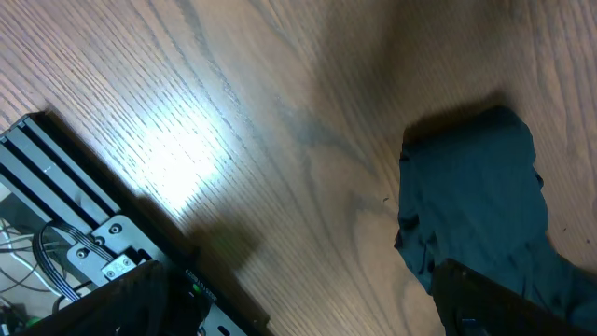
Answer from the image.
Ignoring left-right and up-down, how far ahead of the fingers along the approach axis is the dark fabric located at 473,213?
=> 6.4 in.
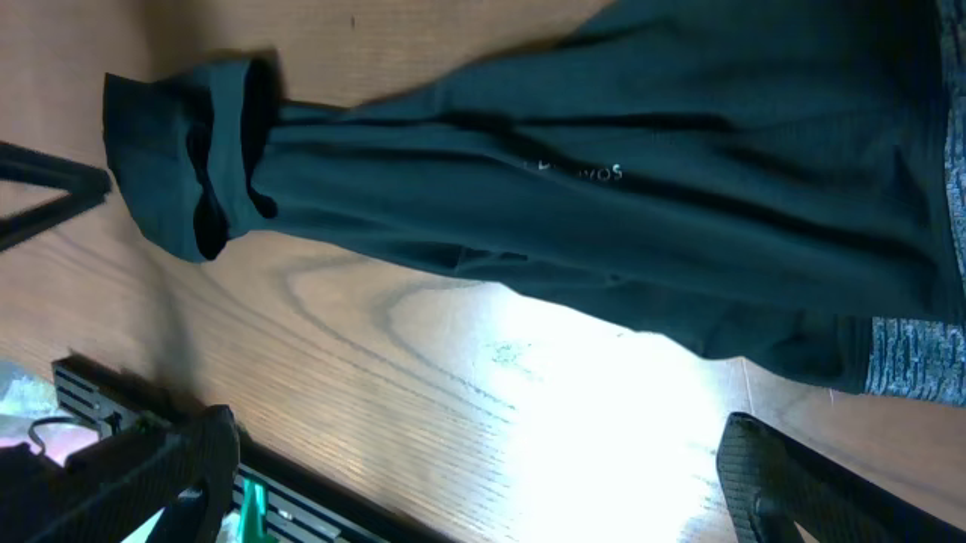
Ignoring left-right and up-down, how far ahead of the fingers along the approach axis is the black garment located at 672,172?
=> 5.9 in.
